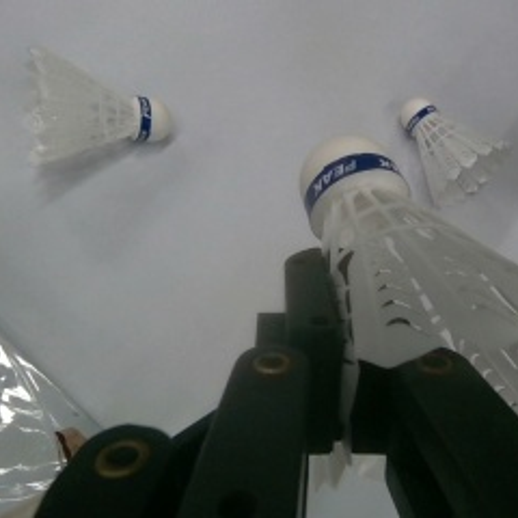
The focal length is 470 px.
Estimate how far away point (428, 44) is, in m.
0.390
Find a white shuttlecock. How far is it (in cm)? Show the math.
Pixel: (85, 117)
Endpoints: (37, 105), (162, 105)
Apparent span = 162 - 37 = 125 px
Actual span ≈ 7.1 cm
Distance = focal length · actual span / apparent span = 470 · 7.1 / 125 = 26.7 cm
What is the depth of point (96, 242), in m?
0.270
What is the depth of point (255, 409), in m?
0.065
